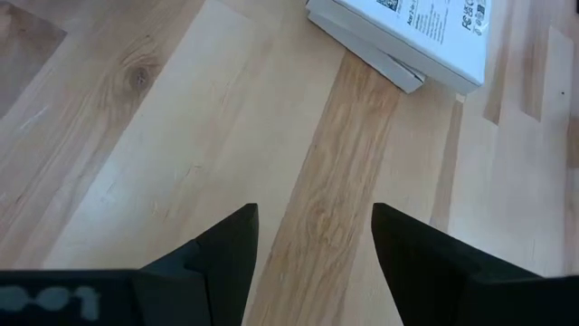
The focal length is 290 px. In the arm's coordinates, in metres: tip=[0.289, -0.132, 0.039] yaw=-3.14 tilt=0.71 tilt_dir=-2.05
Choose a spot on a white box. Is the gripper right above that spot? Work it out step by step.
White box: at (407, 78)
Going straight down, the gripper lands at: (279, 225)
Offset right in the image ~ 0.079 m
Offset up in the image ~ 0.092 m
Image right, in the arm's axes = (cos(yaw), sin(yaw)) = (cos(-3.14), sin(-3.14)) = (-1.000, -0.002)
Image up, in the arm's axes = (-sin(yaw), cos(yaw)) = (0.002, -1.000)
Move = offset right * image right + offset up * image up = 0.079 * (-1.000, -0.002) + 0.092 * (0.002, -1.000) = (-0.079, -0.092) m
Target = tip + move = (0.289, -0.132) + (-0.079, -0.092) = (0.210, -0.224) m
Distance to move = sqrt((-0.079)**2 + (-0.092)**2) = 0.121 m
Lined up (within 0.02 m)? 0.121 >= 0.02, so no
